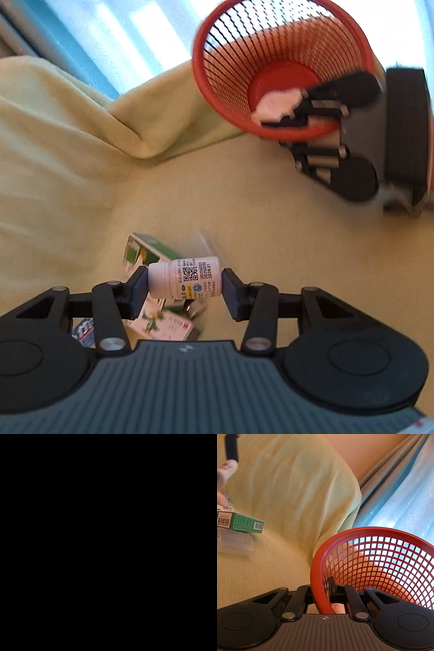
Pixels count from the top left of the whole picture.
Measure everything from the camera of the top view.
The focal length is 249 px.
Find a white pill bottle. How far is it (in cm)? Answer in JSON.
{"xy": [184, 279], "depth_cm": 13.1}
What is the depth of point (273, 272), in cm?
25.0
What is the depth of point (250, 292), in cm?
10.1
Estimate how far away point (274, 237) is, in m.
0.278
